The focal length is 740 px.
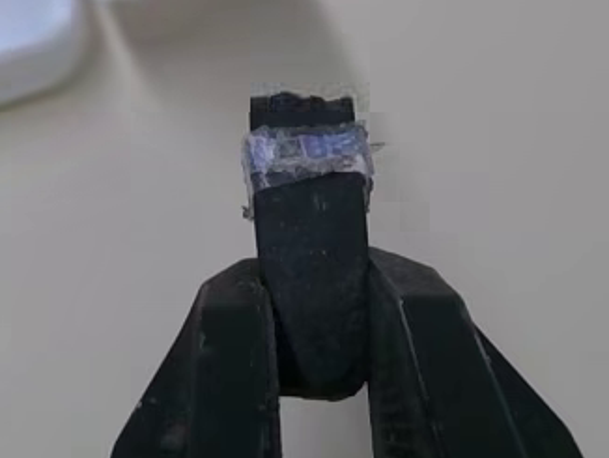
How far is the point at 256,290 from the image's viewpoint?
3.33 inches

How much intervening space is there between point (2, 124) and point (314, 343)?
121mm

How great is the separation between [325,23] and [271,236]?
12.2cm

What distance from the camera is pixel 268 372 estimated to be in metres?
0.07

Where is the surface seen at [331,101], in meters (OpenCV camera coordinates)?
(0.004, -0.017, 0.099)

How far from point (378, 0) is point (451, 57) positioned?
25mm

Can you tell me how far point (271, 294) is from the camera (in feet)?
0.29

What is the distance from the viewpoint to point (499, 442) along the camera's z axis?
2.61 inches

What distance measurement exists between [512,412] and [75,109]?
141mm

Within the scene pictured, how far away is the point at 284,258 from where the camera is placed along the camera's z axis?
0.09 metres

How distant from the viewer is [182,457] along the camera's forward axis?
0.211ft

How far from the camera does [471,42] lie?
8.11 inches

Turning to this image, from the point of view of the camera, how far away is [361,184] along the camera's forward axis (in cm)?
9.4

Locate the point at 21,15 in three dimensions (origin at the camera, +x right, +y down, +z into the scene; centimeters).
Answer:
(-7.3, -5.5, 18.3)

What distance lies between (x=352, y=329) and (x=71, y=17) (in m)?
0.14

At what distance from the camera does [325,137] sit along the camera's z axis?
3.80 inches

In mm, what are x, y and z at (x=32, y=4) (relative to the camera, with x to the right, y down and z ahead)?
(-71, -58, 184)

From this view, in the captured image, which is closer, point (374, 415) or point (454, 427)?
point (454, 427)
